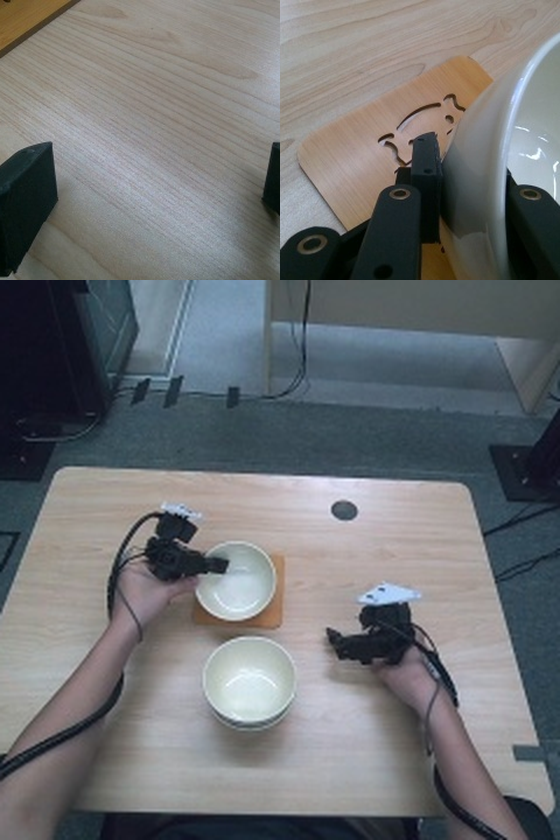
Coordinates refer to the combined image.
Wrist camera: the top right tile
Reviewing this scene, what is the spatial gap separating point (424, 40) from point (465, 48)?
0.034m

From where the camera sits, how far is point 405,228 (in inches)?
2.38

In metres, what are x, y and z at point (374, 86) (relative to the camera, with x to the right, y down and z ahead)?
(-0.028, -0.033, 0.158)

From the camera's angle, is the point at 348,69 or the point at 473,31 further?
the point at 473,31

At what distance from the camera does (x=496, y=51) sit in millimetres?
208

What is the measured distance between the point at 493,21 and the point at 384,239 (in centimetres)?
22.4

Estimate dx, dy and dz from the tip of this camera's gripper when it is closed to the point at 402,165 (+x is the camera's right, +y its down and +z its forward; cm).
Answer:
(-2.2, 0.6, 2.6)

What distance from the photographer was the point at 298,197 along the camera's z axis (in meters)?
0.120

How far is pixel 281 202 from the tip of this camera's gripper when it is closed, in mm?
79

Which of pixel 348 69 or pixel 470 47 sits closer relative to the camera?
pixel 348 69

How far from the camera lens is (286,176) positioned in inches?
4.80

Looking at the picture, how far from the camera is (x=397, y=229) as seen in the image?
60 millimetres

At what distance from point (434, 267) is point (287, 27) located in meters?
0.162

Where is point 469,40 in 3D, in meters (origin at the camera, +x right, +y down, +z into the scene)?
(0.040, -0.081, 0.203)

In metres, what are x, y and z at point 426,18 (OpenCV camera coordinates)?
(0.005, -0.096, 0.199)

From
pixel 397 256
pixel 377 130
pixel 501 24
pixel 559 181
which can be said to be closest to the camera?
pixel 397 256

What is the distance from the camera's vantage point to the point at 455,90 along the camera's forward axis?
0.173 m

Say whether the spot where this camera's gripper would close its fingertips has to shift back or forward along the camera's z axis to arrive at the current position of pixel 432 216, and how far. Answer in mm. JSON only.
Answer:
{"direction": "back", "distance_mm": 31}

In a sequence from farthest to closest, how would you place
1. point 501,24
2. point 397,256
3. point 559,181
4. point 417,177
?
1. point 501,24
2. point 559,181
3. point 417,177
4. point 397,256

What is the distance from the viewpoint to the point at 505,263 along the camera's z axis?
0.216ft

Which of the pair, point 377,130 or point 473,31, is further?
point 473,31

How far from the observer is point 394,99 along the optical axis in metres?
0.155

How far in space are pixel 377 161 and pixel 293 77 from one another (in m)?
0.068

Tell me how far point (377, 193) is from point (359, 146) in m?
0.027

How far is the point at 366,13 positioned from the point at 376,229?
0.548 feet

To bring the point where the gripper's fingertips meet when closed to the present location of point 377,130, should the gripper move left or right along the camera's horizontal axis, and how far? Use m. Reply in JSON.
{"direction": "left", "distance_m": 0.037}

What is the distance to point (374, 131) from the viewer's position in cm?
14.3
